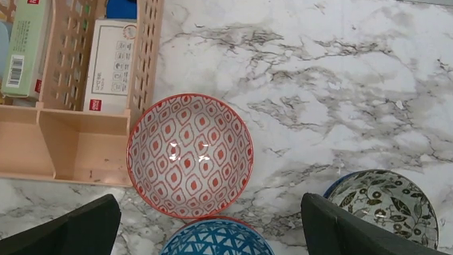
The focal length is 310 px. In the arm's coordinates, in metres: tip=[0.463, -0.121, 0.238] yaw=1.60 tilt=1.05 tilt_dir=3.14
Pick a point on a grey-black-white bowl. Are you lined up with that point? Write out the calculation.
Grey-black-white bowl: at (389, 206)
Going straight down, the gripper lands at: (208, 208)
Offset right in the picture ~ 0.197 m
Offset up in the picture ~ 0.001 m
Picture right, in the arm's axes = (cos(yaw), sin(yaw)) = (cos(1.60), sin(1.60)) = (-0.029, 1.000)
Picture up, in the arm's axes = (-sin(yaw), cos(yaw)) = (-1.000, -0.029)
Move = offset right * picture right + offset up * picture up = 0.197 * (-0.029, 1.000) + 0.001 * (-1.000, -0.029) = (-0.007, 0.197) m
New position = tip + move = (0.463, -0.121) + (-0.007, 0.197) = (0.456, 0.076) m
Distance to move = sqrt((-0.007)**2 + 0.197**2) = 0.197 m
Lined up (within 0.02 m)? 0.197 >= 0.02, so no
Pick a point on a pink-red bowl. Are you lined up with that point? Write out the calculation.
Pink-red bowl: at (191, 155)
Going straight down, the gripper lands at: (208, 208)
Offset right in the picture ~ -0.017 m
Offset up in the picture ~ 0.057 m
Picture right, in the arm's axes = (cos(yaw), sin(yaw)) = (cos(1.60), sin(1.60)) = (-0.029, 1.000)
Picture up, in the arm's axes = (-sin(yaw), cos(yaw)) = (-1.000, -0.029)
Move = offset right * picture right + offset up * picture up = -0.017 * (-0.029, 1.000) + 0.057 * (-1.000, -0.029) = (-0.057, -0.019) m
New position = tip + move = (0.463, -0.121) + (-0.057, -0.019) = (0.406, -0.140) m
Distance to move = sqrt((-0.057)**2 + (-0.019)**2) = 0.060 m
Lined up (within 0.02 m)? 0.060 >= 0.02, so no
